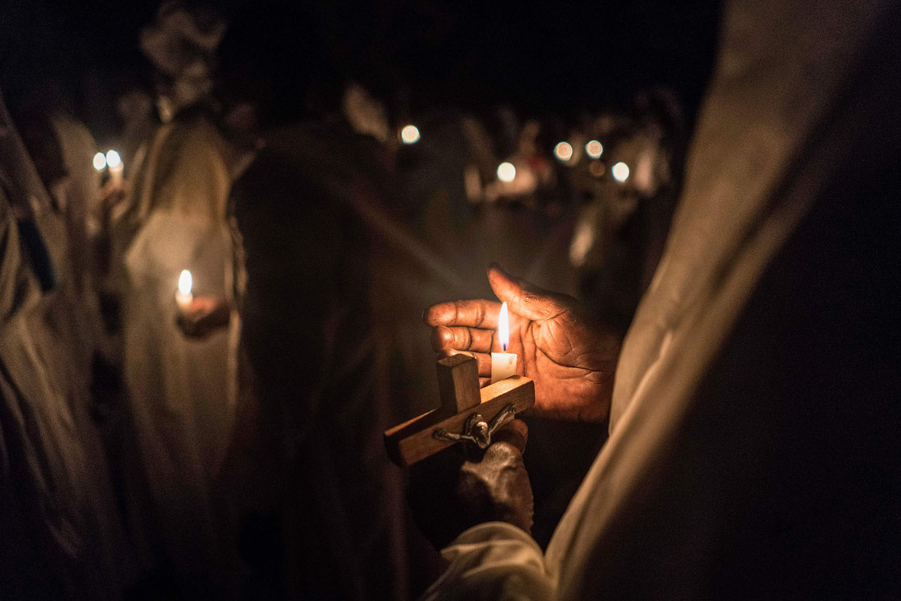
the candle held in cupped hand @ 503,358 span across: 0.02 m.
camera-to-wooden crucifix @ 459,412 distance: 0.48 m.
